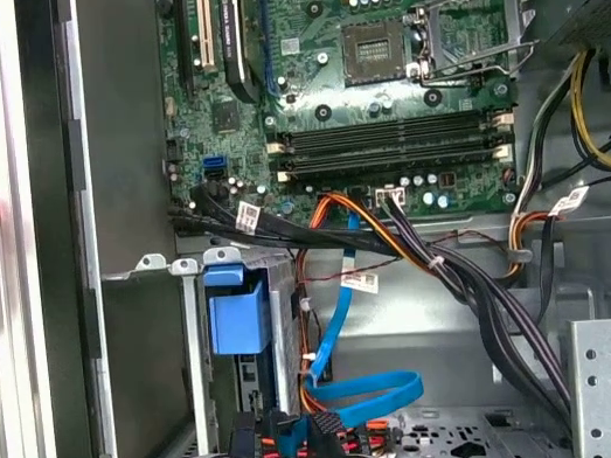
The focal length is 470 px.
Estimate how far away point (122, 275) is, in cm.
22.5
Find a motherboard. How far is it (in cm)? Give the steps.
Pixel: (363, 83)
Endpoints: (164, 96), (516, 96)
Span in pixels = 516 - 164 = 352 px
True span: about 25.3 cm
Depth = focal length * true span / span in pixels = 470 * 25.3 / 352 = 33.8 cm
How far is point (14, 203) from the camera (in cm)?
41.2
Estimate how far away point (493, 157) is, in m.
0.295
